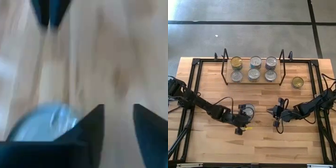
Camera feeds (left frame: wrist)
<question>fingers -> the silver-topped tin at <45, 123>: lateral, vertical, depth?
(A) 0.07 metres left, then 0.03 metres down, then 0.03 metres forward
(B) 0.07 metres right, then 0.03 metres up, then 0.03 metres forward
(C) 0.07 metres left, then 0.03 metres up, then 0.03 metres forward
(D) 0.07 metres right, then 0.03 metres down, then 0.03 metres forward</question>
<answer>A</answer>
